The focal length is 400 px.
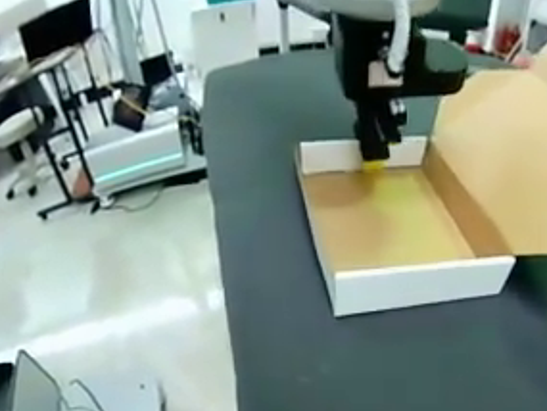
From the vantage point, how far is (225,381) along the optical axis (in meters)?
1.045

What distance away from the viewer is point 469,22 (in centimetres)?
135.1

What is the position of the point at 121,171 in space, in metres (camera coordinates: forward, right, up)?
(1.734, -0.682, 0.180)

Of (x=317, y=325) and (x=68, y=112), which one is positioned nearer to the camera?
(x=317, y=325)

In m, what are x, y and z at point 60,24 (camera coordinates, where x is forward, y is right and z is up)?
(1.579, -1.014, 0.915)

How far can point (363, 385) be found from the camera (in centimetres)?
24.1

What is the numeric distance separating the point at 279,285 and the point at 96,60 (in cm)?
233.9

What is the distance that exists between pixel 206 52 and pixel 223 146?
2595mm

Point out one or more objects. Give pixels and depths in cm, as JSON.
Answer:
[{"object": "box", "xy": [402, 223], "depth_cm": 36.3}]

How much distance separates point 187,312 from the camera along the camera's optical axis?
1.272 metres

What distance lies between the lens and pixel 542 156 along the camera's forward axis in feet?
0.956

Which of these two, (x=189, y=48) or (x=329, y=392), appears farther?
(x=189, y=48)

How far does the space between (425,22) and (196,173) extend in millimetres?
1162

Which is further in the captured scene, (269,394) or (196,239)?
(196,239)

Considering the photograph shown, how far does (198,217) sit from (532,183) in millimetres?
1470

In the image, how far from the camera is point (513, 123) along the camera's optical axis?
0.334 metres

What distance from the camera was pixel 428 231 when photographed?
13.86 inches

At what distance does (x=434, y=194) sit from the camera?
395 mm
